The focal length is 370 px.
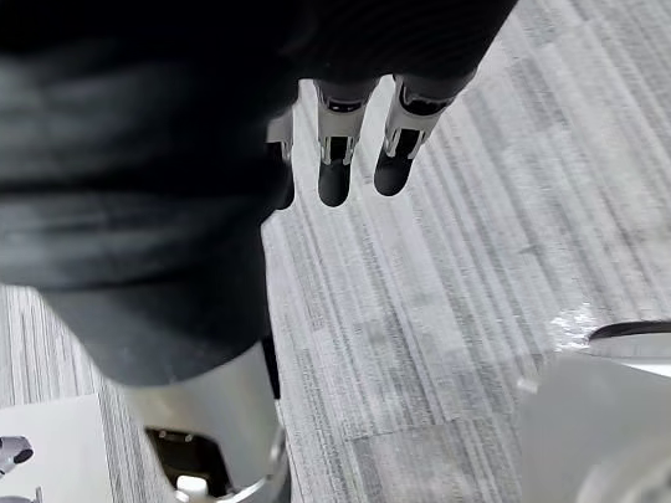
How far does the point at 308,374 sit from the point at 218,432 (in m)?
0.621

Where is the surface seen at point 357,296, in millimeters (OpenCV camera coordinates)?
(36, 77, 641)

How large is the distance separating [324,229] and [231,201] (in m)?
0.623

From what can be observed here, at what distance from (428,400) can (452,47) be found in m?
0.580

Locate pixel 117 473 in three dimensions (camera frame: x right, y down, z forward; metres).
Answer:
(-0.545, 0.557, 0.894)

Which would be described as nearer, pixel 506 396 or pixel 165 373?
pixel 165 373

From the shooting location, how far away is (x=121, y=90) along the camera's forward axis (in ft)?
0.149

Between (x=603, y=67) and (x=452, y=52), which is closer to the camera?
(x=452, y=52)

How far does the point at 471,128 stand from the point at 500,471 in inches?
19.82

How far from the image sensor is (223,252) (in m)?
0.060

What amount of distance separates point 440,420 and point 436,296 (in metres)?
0.185

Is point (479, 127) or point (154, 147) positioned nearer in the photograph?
point (154, 147)

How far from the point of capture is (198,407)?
0.069 metres

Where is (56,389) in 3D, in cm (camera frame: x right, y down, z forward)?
(-89.0, 44.1, 113.6)

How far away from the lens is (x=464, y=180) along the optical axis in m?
0.600

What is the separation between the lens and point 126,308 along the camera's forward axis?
58 mm

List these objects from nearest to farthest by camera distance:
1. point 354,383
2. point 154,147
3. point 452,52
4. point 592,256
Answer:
point 154,147
point 452,52
point 592,256
point 354,383

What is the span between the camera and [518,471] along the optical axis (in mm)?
517

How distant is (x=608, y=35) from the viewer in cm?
55.3

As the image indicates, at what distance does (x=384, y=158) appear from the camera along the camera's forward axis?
0.166 m

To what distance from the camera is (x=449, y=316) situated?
0.578 meters

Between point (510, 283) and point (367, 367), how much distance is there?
0.254 metres

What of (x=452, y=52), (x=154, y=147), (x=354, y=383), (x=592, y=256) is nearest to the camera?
(x=154, y=147)
